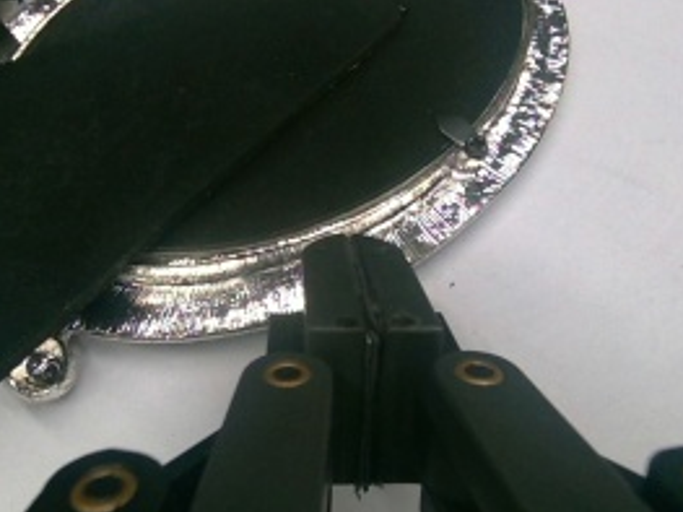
Distance of the small black clip @ column 460, row 131 from the lens? Answer in metres.
0.130 metres

Distance of the spot at column 224, row 183 from the lens? Answer in metres.
0.114 metres

Distance of the spot at column 11, row 396 from the lens? Answer in metres.
0.100 metres

Distance of the spot at column 232, row 3 from the lens? Answer in metres.
0.138 metres

